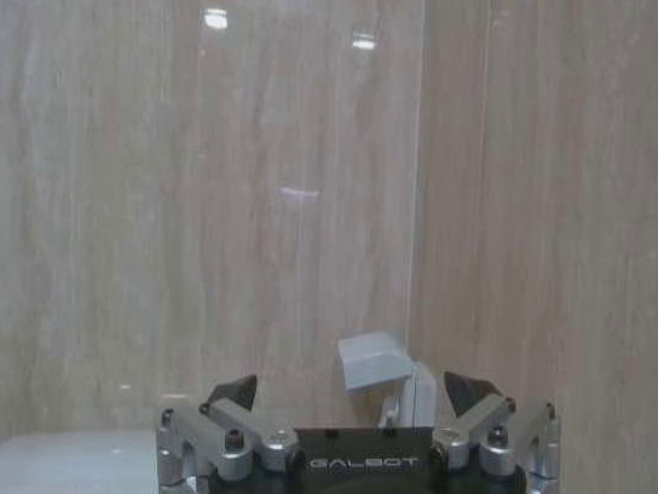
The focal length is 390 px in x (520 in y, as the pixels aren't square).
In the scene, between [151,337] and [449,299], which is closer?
[449,299]

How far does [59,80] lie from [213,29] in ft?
0.853

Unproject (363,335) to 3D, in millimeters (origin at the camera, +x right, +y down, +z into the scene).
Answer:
(59, 116, 676)

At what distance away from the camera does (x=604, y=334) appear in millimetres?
305

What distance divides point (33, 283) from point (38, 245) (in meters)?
0.050

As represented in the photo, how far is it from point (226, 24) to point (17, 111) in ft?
1.180

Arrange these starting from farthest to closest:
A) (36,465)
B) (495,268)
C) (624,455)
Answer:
(36,465)
(495,268)
(624,455)

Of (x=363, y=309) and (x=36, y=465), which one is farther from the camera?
(x=363, y=309)

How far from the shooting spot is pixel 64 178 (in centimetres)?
65.8

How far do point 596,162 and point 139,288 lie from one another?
66.4 cm

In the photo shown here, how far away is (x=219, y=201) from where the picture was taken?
687 mm

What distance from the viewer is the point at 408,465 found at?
0.125m

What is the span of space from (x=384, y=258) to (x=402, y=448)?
0.603 metres

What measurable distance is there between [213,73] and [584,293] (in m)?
0.607

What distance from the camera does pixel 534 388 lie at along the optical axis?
38.5 centimetres

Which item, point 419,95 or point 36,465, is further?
point 419,95

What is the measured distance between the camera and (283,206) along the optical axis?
70.2 cm

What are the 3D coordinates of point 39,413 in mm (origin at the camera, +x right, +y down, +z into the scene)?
(-496, 214, 663)

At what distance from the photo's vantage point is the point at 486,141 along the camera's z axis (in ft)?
1.649

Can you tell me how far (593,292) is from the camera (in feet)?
1.049

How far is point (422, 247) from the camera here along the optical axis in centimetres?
69.3

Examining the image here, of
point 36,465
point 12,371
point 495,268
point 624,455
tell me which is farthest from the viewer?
point 12,371

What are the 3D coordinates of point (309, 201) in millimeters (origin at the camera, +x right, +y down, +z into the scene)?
(-37, -61, 708)
